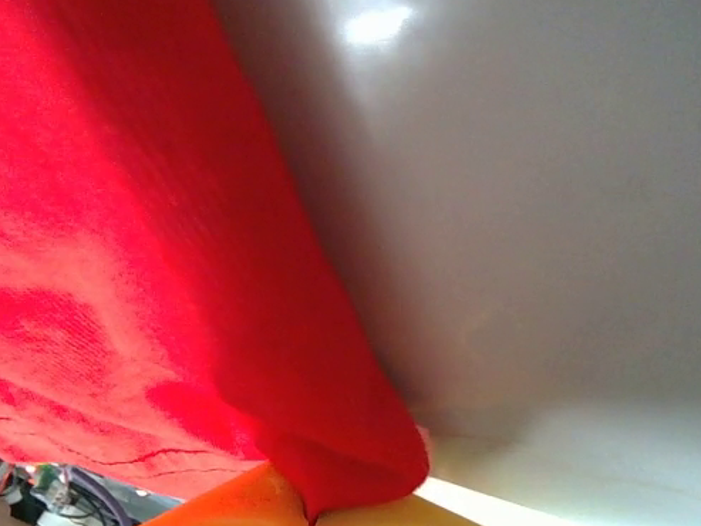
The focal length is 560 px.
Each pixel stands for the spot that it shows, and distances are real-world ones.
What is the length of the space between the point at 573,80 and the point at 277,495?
0.062m

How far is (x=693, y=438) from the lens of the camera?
0.064 metres

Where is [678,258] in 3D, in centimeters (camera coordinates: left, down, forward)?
(-2.8, 0.0, 4.9)

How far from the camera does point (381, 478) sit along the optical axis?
0.260ft

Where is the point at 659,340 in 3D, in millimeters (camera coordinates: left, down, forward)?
(-30, 8, 56)

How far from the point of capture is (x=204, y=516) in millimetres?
68

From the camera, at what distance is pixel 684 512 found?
0.074 m

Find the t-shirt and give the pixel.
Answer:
[84, 221]

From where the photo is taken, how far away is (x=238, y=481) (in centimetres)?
7.9

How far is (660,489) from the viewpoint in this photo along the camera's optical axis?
73 millimetres

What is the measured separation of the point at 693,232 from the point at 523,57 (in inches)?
0.79

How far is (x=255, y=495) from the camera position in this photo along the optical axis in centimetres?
7.5

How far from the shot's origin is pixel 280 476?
8.0cm

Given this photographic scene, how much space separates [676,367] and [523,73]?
34mm
